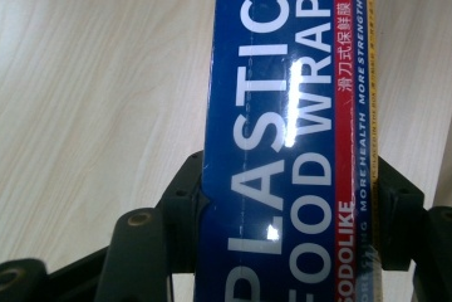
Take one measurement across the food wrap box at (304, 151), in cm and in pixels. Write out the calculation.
Physical size ≈ 5.1 cm
Edges: (205, 151), (376, 151)
Apparent size = 376 - 205 = 171 px
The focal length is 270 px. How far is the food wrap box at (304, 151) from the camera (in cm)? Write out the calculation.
Distance from the camera = focal length × physical size / apparent size = 270 × 5.1 / 171 = 8.1 cm
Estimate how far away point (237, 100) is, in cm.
8.5
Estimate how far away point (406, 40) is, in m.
0.24
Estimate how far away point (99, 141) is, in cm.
21.0
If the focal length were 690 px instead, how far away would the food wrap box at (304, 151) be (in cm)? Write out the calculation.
Distance from the camera = focal length × physical size / apparent size = 690 × 5.1 / 171 = 20.6 cm
